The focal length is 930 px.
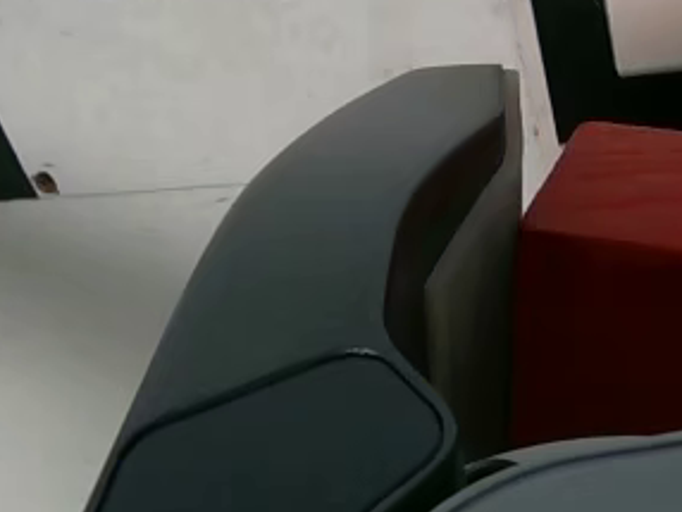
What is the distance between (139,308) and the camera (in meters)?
0.33

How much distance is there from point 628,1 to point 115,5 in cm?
13.9

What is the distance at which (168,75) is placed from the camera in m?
0.27

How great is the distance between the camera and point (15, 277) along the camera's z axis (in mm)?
339

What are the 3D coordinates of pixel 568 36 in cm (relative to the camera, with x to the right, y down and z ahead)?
(5.5, -5.3, 21.8)

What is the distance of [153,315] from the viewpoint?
1.065 ft

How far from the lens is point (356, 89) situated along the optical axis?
24.9cm

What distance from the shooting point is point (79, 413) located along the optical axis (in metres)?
0.37

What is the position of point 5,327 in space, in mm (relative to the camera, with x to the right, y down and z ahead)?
(-117, 25, 355)

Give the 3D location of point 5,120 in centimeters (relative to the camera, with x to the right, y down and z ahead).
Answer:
(-10.1, -4.2, 30.0)

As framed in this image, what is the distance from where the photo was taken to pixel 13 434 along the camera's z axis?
1.279ft

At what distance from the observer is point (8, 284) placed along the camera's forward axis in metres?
0.34

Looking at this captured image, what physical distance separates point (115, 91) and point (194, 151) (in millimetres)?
28

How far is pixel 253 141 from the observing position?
272 millimetres
